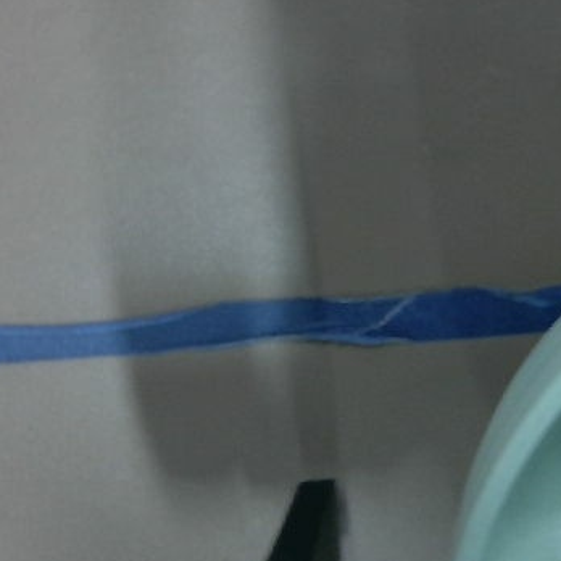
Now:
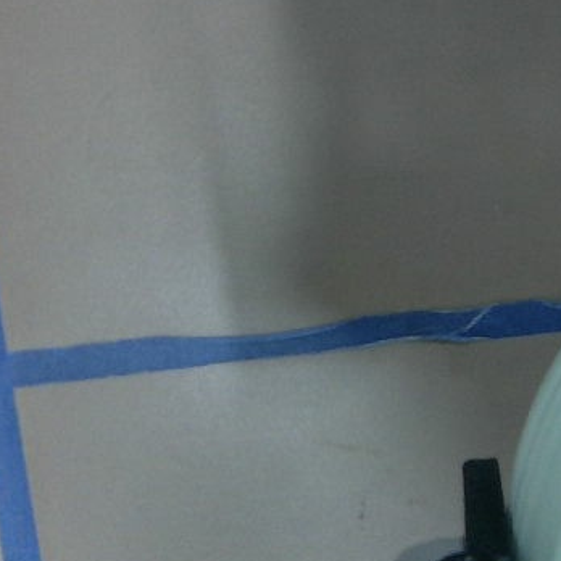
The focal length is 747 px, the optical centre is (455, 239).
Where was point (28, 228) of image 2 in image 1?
out of view
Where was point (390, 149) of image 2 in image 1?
[264, 51]
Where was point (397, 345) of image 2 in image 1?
[274, 346]
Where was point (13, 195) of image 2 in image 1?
out of view
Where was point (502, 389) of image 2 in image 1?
[428, 412]
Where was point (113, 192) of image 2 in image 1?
out of view
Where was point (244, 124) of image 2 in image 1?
[30, 3]
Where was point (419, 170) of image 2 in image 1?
[310, 86]
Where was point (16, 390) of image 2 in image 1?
out of view
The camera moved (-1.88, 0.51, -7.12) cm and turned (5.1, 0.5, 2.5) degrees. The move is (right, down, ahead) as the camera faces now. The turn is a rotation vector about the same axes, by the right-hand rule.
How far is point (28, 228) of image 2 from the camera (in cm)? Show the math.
Same point in image 1: out of view, so can't triangulate
Estimated depth ≈ 19.8 cm
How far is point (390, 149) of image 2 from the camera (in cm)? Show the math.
Same point in image 1: (264, 51)
Lens distortion: small
Without the rotation = (264, 51) rotated by (-5.1, -0.5, -2.5) degrees = (254, 128)
Parallax in x = 254 - 390 = -136 px
Pixels from centre = 254 - 455 = -201 px
Depth = (focal length * move right - pixels from centre * move ahead) / parallax = (747 * (-1.88) - (-201) * (-7.12)) / (-136) = (-1404.36 - 1431.12) / (-136) = -2835.48 / (-136) = 20.8 cm
